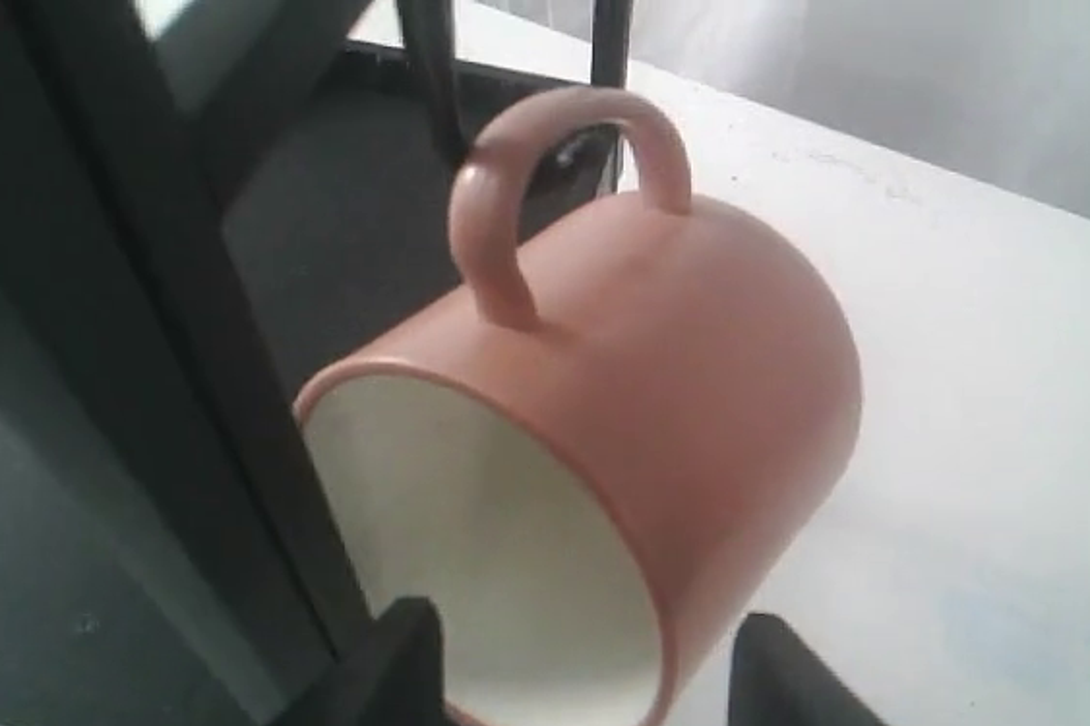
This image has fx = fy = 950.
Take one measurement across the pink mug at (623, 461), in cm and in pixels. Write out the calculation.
Physical span: about 8.0 cm
Opposite edges: (417, 316), (770, 564)
Span in pixels = sqrt((770 - 417)^2 + (564 - 316)^2) = 431 px
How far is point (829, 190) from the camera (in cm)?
56.0
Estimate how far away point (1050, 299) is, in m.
0.511
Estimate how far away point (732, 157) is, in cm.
57.7
